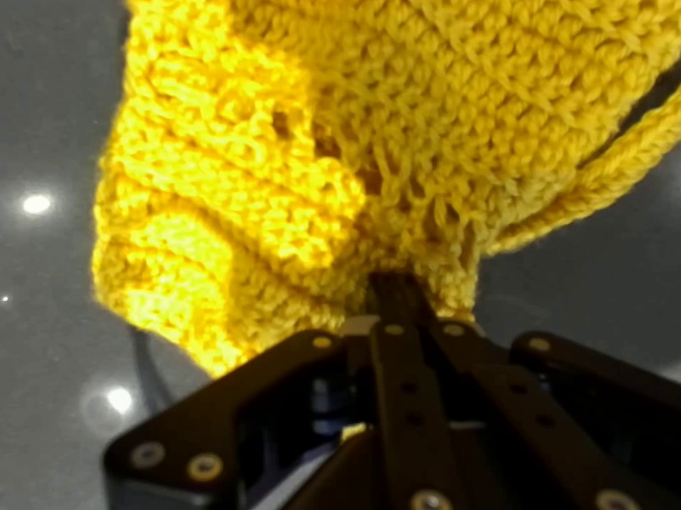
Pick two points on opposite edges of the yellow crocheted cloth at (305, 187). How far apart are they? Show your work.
Actual size ≈ 17.0 cm
Edge pixels: (99, 187), (629, 187)
Apparent size = 629 − 99 = 530 px
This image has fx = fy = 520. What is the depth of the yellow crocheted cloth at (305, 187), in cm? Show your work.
Distance from the camera = focal length × actual size / apparent size = 520 × 17.0 / 530 = 16.7 cm
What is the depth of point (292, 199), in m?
0.161
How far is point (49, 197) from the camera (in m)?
0.221
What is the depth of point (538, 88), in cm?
14.6
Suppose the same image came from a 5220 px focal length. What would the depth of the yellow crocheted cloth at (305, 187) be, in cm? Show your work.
Distance from the camera = focal length × actual size / apparent size = 5220 × 17.0 / 530 = 167.4 cm
